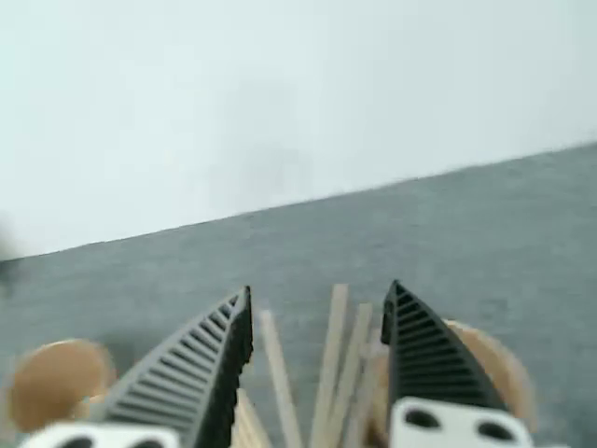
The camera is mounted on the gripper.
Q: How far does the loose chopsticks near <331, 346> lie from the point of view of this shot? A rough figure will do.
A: 0.40 m
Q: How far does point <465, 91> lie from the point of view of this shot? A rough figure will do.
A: 0.46 m
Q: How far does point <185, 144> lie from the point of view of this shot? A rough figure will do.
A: 0.43 m
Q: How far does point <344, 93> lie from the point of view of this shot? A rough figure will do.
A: 0.43 m
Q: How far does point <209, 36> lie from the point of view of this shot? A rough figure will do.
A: 0.36 m
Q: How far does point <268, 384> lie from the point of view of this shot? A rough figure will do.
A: 0.37 m
